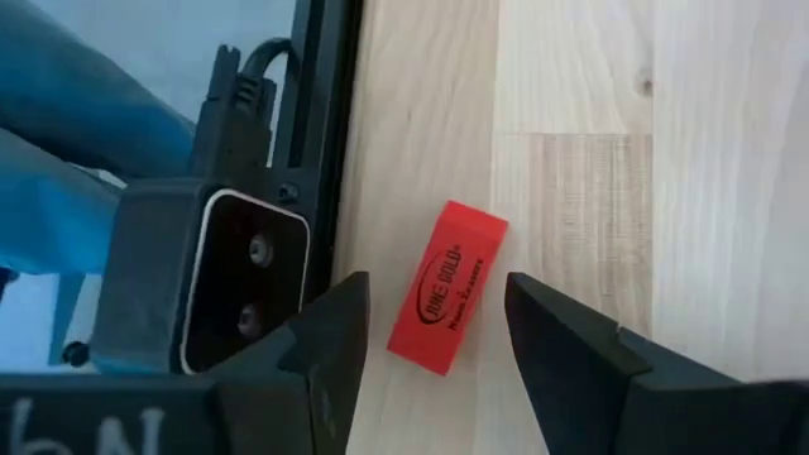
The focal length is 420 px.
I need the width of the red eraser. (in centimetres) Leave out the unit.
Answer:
2.0
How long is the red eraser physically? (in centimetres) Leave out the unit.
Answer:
5.0
